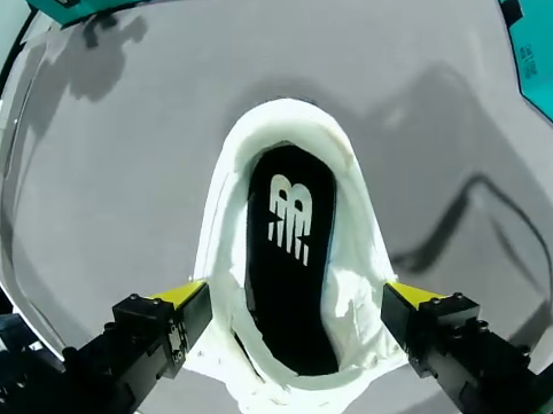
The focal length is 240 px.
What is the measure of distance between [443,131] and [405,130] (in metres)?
0.042

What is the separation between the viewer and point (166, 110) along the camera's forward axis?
206 millimetres

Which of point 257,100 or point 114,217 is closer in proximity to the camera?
point 257,100

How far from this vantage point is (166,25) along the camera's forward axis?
0.664 ft

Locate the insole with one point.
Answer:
[288, 257]

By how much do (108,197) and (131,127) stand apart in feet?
0.256

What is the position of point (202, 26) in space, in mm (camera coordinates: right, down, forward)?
(-84, -189, 198)

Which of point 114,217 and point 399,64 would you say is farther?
point 114,217

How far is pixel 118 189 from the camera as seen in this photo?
21.6 cm

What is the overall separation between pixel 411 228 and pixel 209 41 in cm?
26.5

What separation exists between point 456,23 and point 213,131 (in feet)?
1.014

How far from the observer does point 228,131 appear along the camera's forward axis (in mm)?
201

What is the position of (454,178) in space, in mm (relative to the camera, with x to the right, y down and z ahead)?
(166, -26, 182)

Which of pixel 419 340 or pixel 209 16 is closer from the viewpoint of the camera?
pixel 419 340

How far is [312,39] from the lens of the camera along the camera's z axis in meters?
0.188

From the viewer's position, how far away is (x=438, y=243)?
187 millimetres

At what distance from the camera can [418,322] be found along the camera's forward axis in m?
0.068

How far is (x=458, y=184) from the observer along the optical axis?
0.182 meters
